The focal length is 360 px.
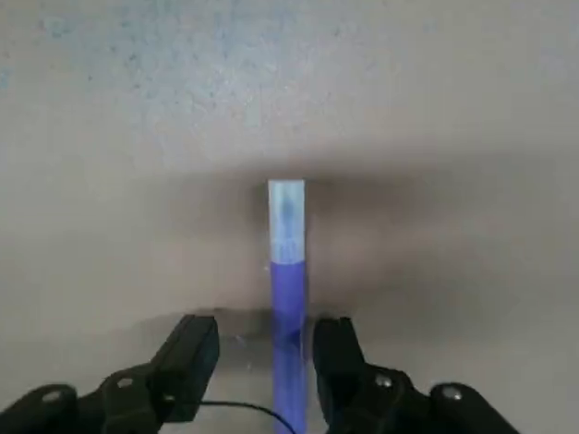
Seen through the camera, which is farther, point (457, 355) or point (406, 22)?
point (457, 355)

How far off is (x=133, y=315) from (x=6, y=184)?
0.08 metres

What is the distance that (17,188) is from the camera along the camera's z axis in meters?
0.16

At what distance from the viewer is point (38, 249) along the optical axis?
0.557 feet

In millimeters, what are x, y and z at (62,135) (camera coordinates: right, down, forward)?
(-101, -36, 159)

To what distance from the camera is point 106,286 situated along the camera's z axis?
17.2 cm

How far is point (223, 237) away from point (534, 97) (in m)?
0.15

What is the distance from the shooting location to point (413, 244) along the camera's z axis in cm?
16.1

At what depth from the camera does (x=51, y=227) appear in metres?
0.17

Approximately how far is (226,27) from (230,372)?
6.28 inches

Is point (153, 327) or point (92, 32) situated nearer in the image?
point (92, 32)

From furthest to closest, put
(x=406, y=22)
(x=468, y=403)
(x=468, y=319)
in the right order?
(x=468, y=319)
(x=406, y=22)
(x=468, y=403)

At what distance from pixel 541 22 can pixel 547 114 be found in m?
0.04

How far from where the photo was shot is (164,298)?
0.17 meters

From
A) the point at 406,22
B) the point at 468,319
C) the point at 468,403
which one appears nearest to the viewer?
the point at 468,403

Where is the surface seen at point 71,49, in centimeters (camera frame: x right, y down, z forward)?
(-9.3, -7.1, 15.1)

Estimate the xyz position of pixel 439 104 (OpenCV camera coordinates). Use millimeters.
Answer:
(63, -47, 149)

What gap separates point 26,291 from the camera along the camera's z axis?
0.572 feet

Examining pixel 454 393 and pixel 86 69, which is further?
pixel 86 69

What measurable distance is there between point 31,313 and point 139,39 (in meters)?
0.14

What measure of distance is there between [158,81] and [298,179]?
0.07 m

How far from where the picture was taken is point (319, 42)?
146 millimetres

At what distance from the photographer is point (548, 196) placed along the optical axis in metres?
0.15
